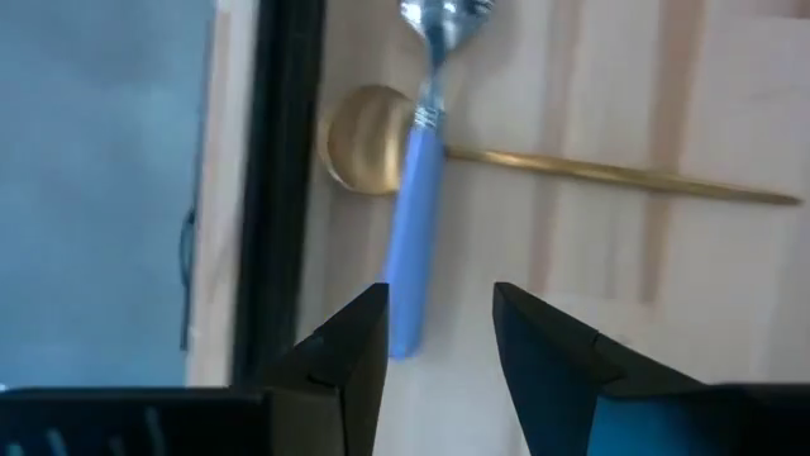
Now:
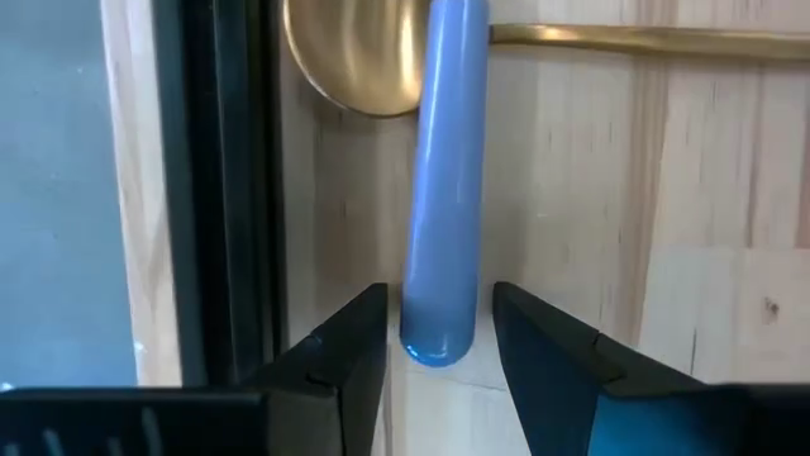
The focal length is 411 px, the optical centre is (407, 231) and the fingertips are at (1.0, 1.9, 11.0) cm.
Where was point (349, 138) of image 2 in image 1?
[352, 206]
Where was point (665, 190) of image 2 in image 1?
[556, 256]
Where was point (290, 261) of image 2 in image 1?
[307, 281]
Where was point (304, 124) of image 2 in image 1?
[325, 196]
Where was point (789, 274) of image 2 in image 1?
[636, 319]
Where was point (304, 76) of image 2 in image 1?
[327, 169]
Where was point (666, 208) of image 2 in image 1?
[556, 267]
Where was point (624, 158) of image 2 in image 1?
[530, 234]
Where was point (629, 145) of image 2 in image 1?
[533, 226]
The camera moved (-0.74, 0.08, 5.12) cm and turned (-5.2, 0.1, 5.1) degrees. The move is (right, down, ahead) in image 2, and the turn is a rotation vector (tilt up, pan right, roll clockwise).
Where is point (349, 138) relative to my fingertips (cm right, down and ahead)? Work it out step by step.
In image 1: (352, 206)
Lens distortion: small
Without the rotation = (352, 206) rotated by (5.2, -0.1, -5.1) degrees = (347, 173)
Disparity in y = 173 - 138 = 35 px
Pixels from centre = 173 - 231 = -58 px
Depth = (focal length × move down - pixels from centre × move ahead) / disparity = (411 × 0.08 - (-58) × 5.12) / 35 = (32.88 - (-296.96)) / 35 = 329.84 / 35 = 9.4 cm
Right of the camera = (x - centre x) × depth / focal length = (349 - 407) × 9.4 / 411 = -1.3 cm
Down from the camera = (y - centre y) × depth / focal length = (138 - 231) × 9.4 / 411 = -2.1 cm
Offset = (right, down, depth) - fingertips = (-1.3, -2.1, 9.4) - (1.0, 1.9, 11.0) = (-2.3, -4.0, -1.6) cm
Is that point where the fingertips would close? no
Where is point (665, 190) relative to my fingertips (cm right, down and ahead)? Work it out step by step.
In image 1: (556, 256)
Lens distortion: small
Without the rotation = (556, 256) rotated by (5.2, -0.1, -5.1) degrees = (555, 205)
Disparity in x = 555 - 665 = -110 px
Pixels from centre = 555 - 407 = 148 px
Depth = (focal length × move right - pixels from centre × move ahead) / disparity = (411 × (-0.74) - 148 × 5.12) / (-110) = (-304.14 - 757.76) / (-110) = -1061.9 / (-110) = 9.7 cm
Right of the camera = (x - centre x) × depth / focal length = (665 - 407) × 9.7 / 411 = 6.1 cm
Down from the camera = (y - centre y) × depth / focal length = (190 - 231) × 9.7 / 411 = -1.0 cm
Offset = (right, down, depth) - fingertips = (6.1, -1.0, 9.7) - (1.0, 1.9, 11.0) = (5.1, -2.9, -1.3) cm
Is that point where the fingertips would close? no
